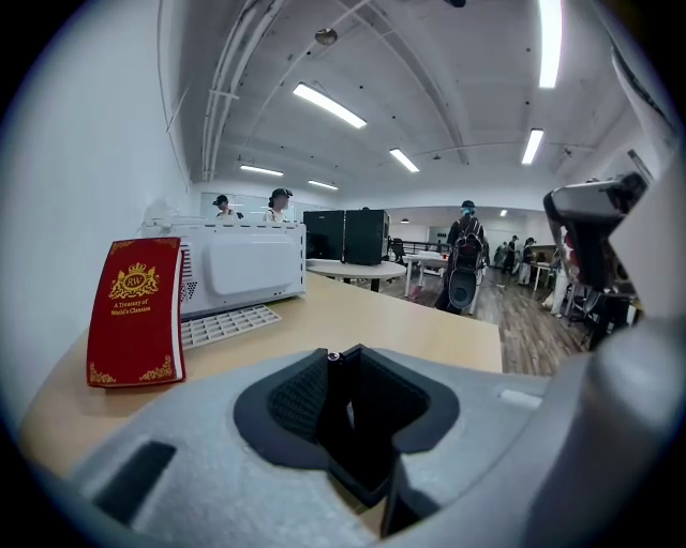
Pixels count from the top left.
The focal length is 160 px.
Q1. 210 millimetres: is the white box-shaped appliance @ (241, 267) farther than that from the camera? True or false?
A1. True

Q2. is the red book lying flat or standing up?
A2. It's standing upright on the table.

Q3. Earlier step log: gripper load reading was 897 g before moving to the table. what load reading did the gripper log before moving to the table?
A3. 897 g

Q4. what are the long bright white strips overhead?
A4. They're ceiling light fixtures.

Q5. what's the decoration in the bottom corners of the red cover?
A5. gold ornate scrollwork

